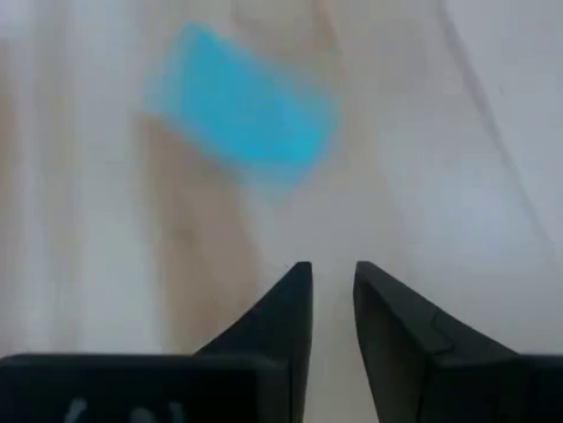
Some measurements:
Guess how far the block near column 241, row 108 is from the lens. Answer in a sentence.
The block near column 241, row 108 has a depth from the camera of 152 mm.

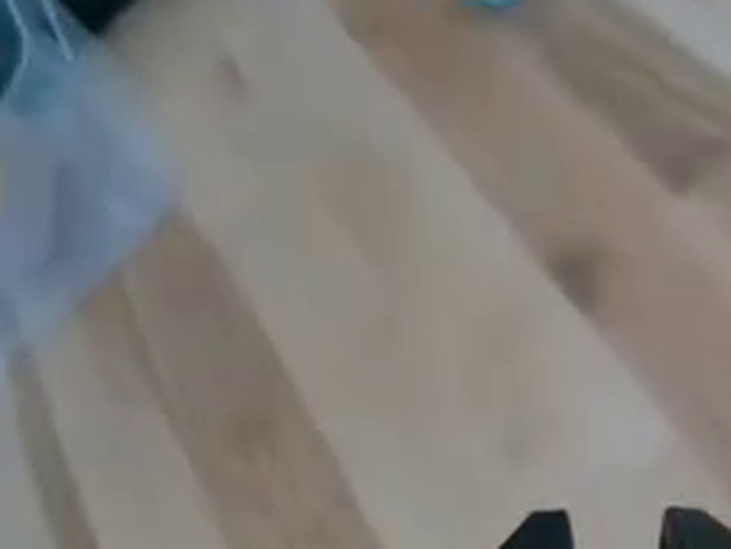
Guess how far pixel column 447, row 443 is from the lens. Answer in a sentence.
Pixel column 447, row 443 has a depth from the camera of 299 mm.

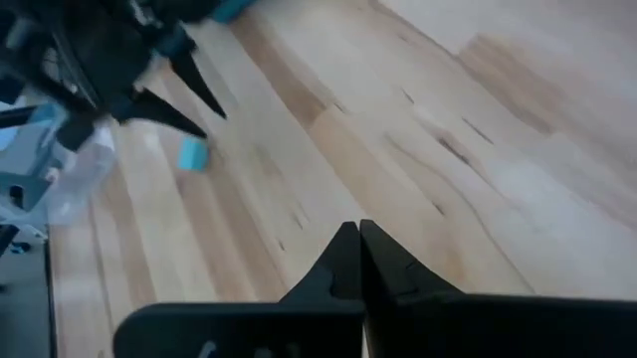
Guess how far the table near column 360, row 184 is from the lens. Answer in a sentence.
The table near column 360, row 184 has a depth from the camera of 265 mm.

